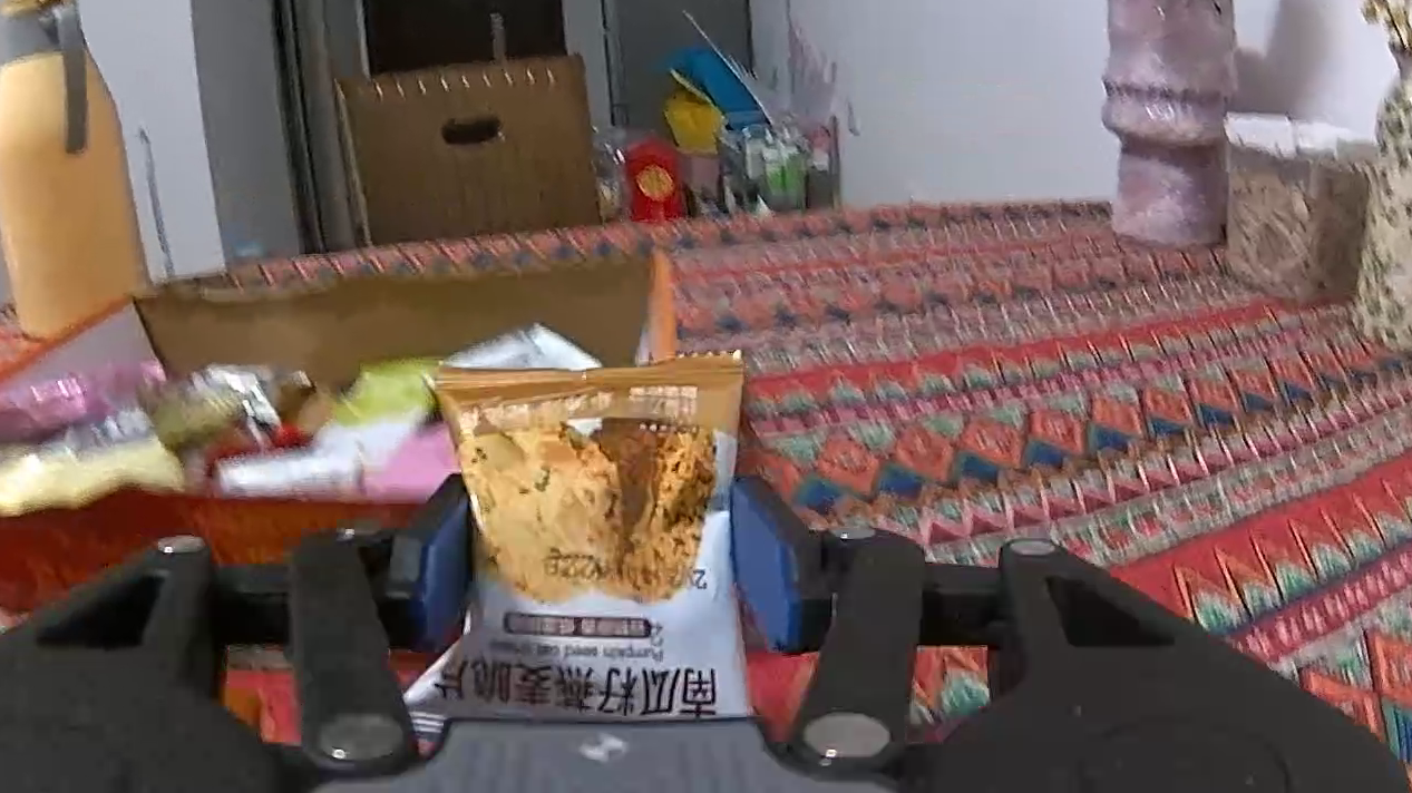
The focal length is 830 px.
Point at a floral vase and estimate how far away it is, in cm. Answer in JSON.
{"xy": [1170, 69], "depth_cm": 54.8}
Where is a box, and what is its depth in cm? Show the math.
Position in the image: (465, 150)
Edges: (350, 163), (590, 137)
Span in the image = sqrt((590 - 350)^2 + (163 - 137)^2) = 241 px
Real span ≈ 37.7 cm
Depth = focal length * real span / span in the image = 830 * 37.7 / 241 = 129.8 cm
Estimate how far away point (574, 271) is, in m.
0.426
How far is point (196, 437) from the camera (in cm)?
31.7
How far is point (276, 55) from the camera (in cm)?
332.7
